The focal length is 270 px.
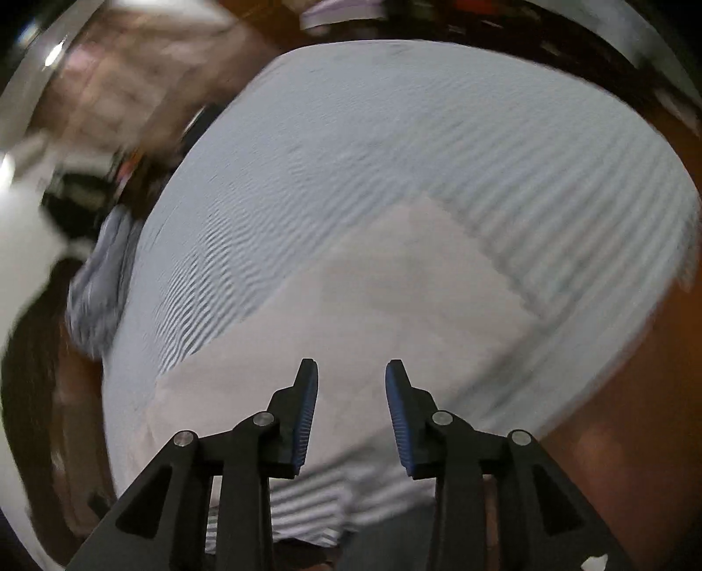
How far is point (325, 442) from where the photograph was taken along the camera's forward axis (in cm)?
23.3

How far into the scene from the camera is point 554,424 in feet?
0.468

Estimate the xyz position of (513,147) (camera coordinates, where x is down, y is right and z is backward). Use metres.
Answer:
(-0.161, 0.174, -0.217)

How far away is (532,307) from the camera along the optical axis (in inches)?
7.08

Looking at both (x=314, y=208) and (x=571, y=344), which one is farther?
(x=314, y=208)

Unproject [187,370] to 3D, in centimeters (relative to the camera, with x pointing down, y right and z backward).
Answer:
(12.9, -29.2, -40.5)

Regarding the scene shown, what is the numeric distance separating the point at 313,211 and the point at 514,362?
11.78 inches

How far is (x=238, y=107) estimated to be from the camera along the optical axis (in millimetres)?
902

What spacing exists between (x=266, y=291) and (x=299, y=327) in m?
0.088

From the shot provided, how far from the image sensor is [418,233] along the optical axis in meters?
0.252

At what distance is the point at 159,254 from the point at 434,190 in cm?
93.1

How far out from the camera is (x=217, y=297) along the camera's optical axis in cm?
41.9

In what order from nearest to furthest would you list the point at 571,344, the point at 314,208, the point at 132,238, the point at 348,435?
the point at 571,344, the point at 348,435, the point at 314,208, the point at 132,238

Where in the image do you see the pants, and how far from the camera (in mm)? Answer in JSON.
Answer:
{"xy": [373, 308], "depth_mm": 250}

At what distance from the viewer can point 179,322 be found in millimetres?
486

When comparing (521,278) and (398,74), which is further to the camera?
(398,74)

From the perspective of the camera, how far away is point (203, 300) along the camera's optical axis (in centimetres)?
44.5

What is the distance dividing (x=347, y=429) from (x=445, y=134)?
1.123 feet
